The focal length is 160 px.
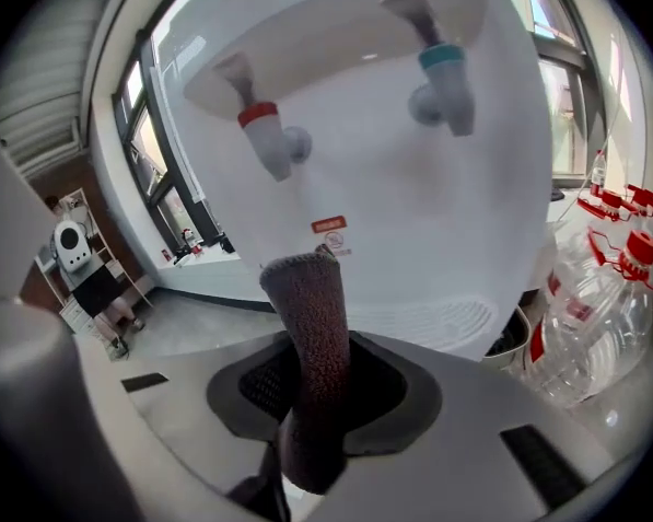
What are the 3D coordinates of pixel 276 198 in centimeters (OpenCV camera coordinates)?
(-4.7, -5.8, 14.4)

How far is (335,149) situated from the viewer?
114 mm

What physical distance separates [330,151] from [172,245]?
7.773 ft

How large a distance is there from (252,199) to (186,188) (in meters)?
1.395

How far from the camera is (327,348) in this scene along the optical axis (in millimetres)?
79

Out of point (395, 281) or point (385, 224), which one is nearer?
point (385, 224)

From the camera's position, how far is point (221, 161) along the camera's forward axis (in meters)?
0.119

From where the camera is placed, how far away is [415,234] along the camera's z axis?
0.138m

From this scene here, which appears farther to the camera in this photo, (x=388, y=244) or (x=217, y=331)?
(x=217, y=331)

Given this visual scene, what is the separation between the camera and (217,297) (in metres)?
1.085

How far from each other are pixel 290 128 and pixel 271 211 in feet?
0.251

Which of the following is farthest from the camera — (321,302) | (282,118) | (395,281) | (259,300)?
(259,300)

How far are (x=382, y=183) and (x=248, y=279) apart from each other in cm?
82.5

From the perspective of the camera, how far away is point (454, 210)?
4.62 inches

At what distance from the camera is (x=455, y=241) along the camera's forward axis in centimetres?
13.1

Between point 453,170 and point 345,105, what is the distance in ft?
0.316

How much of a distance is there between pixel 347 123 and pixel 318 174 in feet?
0.152

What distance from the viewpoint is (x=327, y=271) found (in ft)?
0.276

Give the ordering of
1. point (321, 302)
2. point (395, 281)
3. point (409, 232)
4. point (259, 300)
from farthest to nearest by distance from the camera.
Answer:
point (259, 300) → point (395, 281) → point (409, 232) → point (321, 302)

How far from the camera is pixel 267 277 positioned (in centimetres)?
8.6

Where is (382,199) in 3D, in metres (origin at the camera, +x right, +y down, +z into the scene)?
(0.047, -0.051, 0.129)

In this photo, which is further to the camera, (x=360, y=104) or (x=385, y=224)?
(x=385, y=224)

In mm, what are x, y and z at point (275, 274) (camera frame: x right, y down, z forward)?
(-27, 7, 85)
